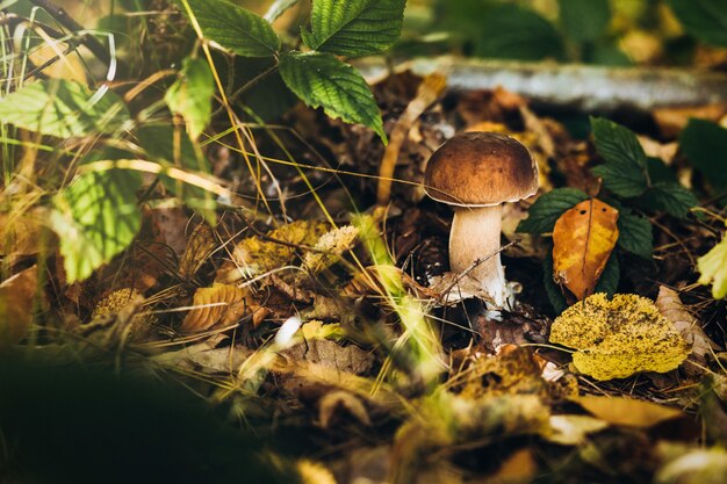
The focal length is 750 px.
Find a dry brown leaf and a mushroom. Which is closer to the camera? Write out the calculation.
Dry brown leaf: at (627, 411), depth: about 39.1 cm
Mushroom: at (480, 200), depth: about 46.5 cm
Compare the depths: 39.1 < 46.5
Closer: dry brown leaf
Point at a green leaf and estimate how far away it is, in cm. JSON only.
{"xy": [95, 219], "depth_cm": 40.5}
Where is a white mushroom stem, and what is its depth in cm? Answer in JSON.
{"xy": [479, 248], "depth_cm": 49.2}
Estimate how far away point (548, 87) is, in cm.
71.2
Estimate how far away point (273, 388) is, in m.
0.42
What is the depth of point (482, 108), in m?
0.69
